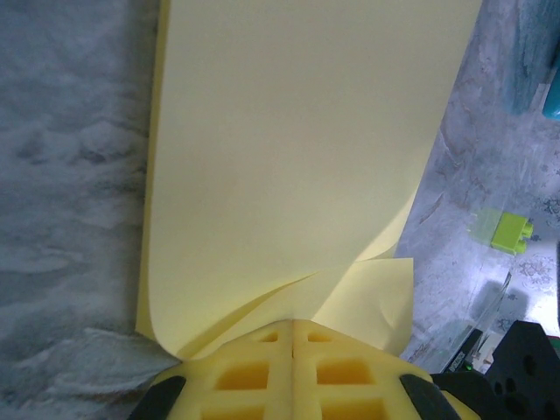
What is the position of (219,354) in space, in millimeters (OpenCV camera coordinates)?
(-14, 30, 72)

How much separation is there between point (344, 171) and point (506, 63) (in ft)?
0.46

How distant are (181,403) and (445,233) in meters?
0.17

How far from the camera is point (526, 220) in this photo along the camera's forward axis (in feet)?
0.99

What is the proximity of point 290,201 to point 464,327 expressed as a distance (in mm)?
364

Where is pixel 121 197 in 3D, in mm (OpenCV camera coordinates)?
(-23, -2, 49)

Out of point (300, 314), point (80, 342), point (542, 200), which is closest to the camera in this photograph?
point (80, 342)

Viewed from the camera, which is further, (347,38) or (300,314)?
(300,314)

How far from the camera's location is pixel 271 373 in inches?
2.53

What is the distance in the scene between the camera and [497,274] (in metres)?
0.43

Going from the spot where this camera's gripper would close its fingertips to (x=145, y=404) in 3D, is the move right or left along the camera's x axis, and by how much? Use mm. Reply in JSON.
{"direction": "left", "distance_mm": 24}

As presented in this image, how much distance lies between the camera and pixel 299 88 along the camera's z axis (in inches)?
2.67

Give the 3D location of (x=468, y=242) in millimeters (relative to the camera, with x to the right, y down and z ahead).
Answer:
(128, 23, 238)

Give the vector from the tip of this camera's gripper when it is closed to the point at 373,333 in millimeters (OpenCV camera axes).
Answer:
(33, 13, 39)

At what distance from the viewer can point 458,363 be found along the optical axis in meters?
0.39

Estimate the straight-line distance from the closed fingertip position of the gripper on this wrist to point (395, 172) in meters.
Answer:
0.06

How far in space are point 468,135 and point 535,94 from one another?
144 mm

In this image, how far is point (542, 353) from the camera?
116mm

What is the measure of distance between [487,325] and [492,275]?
21.5cm

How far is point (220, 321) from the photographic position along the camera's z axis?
0.07m

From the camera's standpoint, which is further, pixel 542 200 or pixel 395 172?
pixel 542 200

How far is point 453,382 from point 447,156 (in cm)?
8.9

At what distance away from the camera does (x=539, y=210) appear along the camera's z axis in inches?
22.60

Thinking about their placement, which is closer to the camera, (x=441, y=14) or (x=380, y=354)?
(x=380, y=354)

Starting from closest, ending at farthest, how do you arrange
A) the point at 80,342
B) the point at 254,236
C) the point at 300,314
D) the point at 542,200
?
the point at 80,342, the point at 254,236, the point at 300,314, the point at 542,200

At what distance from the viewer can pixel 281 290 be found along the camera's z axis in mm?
85

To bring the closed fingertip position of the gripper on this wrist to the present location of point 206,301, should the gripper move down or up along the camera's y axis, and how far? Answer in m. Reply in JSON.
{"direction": "up", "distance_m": 0.017}
